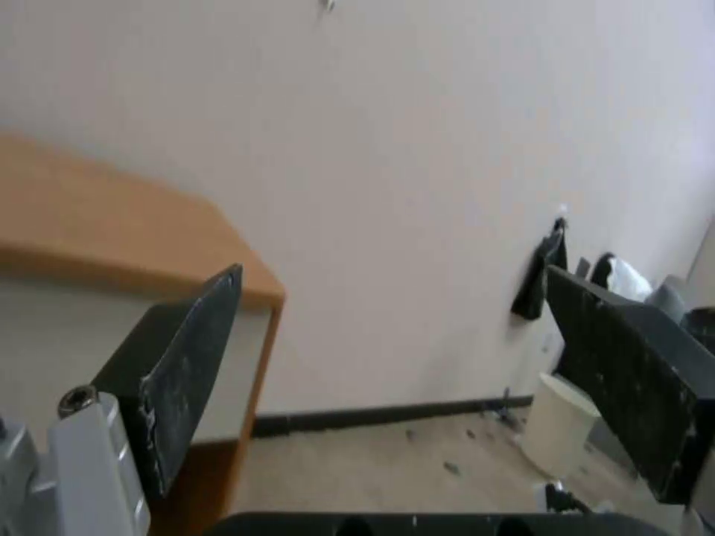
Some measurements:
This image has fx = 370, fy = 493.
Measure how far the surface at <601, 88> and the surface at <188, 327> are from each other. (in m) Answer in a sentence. They're about 1.83 m apart.
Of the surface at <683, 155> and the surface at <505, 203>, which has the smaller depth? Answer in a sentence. The surface at <505, 203> is nearer the lens.
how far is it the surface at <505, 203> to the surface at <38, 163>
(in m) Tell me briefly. Roughly 1.28 m.
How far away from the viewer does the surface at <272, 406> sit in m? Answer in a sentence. That's 0.93 m.
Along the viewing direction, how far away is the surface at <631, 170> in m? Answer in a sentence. I'd estimate 1.97 m.
